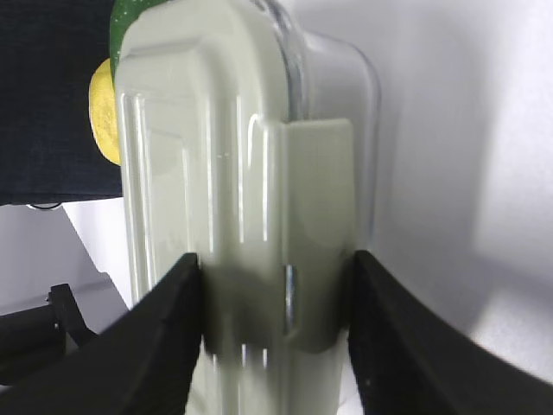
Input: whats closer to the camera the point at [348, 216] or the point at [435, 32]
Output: the point at [348, 216]
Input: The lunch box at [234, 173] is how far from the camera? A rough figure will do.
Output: 10 cm
